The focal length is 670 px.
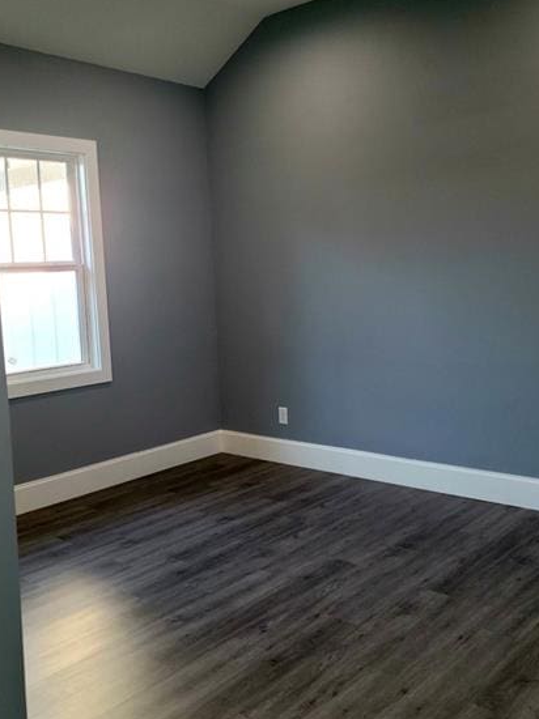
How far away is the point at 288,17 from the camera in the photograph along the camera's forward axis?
14.6ft

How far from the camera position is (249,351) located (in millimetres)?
5072

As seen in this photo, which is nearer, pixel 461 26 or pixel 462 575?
pixel 462 575

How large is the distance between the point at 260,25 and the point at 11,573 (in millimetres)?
4231

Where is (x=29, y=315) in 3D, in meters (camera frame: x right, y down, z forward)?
(-1.53, -0.28, 4.23)

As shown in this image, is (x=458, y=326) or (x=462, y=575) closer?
(x=462, y=575)

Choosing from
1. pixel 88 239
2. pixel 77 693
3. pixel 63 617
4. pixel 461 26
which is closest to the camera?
pixel 77 693

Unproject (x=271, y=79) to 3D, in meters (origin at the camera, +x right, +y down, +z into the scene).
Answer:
(0.01, -1.98, 4.61)

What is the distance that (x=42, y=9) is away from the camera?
372 centimetres

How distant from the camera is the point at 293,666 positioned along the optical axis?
7.97 ft

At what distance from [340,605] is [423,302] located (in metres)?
1.99

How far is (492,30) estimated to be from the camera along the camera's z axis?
3.64 m

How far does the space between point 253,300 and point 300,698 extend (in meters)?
3.17

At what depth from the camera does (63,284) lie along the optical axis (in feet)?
14.4

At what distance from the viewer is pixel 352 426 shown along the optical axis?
14.9 feet

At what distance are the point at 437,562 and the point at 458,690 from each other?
97 centimetres

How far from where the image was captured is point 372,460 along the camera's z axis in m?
4.44

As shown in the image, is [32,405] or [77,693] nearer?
[77,693]

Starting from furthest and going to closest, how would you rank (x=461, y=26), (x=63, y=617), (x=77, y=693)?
(x=461, y=26) > (x=63, y=617) > (x=77, y=693)

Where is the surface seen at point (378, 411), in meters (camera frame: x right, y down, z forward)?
(0.71, 0.33, 4.39)

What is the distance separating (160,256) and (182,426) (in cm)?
128

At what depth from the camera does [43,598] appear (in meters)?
3.04

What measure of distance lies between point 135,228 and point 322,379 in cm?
169
